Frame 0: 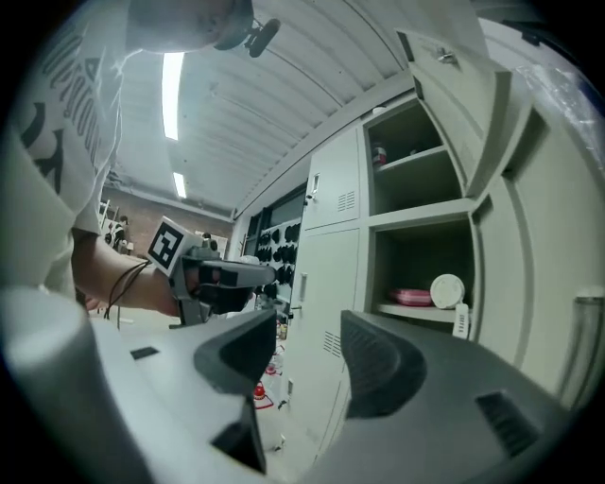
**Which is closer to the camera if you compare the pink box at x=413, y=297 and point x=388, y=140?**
In the comparison between the pink box at x=413, y=297 and point x=388, y=140, the closer to the camera is the pink box at x=413, y=297.

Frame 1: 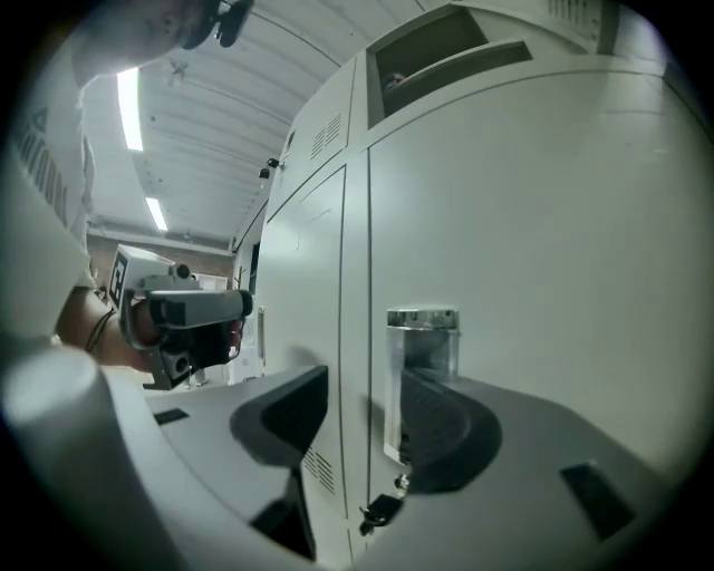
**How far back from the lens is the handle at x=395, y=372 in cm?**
The distance between the lens and the handle at x=395, y=372 is 10.9 cm.

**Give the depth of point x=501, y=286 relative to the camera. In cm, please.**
Judging by eye, point x=501, y=286 is 6.2 cm from the camera.

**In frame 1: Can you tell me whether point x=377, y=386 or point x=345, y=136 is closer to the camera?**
Between point x=377, y=386 and point x=345, y=136, the one that comes first in depth is point x=377, y=386.

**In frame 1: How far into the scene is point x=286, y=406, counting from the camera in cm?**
The estimated depth of point x=286, y=406 from the camera is 6.2 cm.

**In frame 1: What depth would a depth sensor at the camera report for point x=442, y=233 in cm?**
The camera is separated from point x=442, y=233 by 8.4 cm.

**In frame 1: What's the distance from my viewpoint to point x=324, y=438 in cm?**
The distance from the camera to point x=324, y=438 is 13.2 cm.

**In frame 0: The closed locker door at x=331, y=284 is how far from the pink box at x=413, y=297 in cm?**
The distance separating the pink box at x=413, y=297 and the closed locker door at x=331, y=284 is roughly 24.1 cm.

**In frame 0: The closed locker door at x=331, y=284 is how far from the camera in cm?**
The distance between the camera and the closed locker door at x=331, y=284 comes out to 43.0 cm.

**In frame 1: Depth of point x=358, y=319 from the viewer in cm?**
The camera depth at point x=358, y=319 is 12.0 cm.

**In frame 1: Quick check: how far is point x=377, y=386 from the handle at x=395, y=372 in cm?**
As the crow flies, point x=377, y=386 to the handle at x=395, y=372 is 1.6 cm.

